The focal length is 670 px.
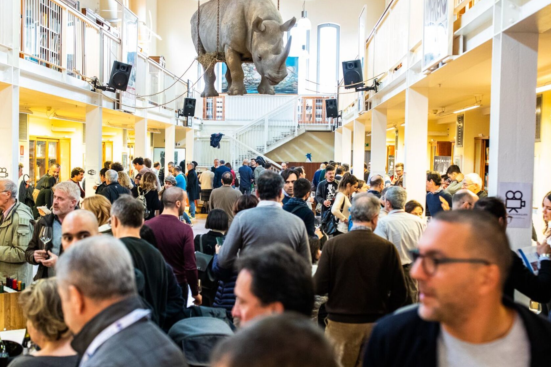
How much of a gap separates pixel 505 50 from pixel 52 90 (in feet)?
23.6

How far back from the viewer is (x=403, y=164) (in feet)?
38.1

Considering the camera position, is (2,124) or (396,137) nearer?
(2,124)

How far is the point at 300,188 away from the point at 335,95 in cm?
1984

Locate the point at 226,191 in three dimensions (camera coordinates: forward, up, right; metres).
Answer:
(9.72, -0.12, -0.72)

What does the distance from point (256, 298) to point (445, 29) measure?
5.11 metres

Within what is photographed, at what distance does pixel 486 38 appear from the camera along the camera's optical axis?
19.0 ft

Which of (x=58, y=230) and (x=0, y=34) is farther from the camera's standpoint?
(x=0, y=34)

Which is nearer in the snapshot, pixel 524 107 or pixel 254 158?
pixel 524 107

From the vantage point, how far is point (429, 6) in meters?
7.21

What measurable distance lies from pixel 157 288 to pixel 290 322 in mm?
2363

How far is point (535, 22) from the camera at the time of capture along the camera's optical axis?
16.8 feet

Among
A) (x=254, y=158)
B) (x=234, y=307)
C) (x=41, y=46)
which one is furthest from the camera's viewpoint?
(x=254, y=158)

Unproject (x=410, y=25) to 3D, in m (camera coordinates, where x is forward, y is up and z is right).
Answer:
(8.69, 1.99, 1.69)

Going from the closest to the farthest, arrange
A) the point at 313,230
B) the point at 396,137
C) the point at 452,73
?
the point at 313,230 → the point at 452,73 → the point at 396,137

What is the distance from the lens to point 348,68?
13293 mm

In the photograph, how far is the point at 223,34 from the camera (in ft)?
26.5

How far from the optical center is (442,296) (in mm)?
1680

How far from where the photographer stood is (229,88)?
8108 mm

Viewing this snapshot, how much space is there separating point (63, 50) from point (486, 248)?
9.83 metres

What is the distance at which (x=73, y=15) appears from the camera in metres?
11.0

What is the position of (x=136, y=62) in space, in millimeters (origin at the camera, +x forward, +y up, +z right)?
(16112, 2923, -3338)

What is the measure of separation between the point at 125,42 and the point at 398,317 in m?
18.5
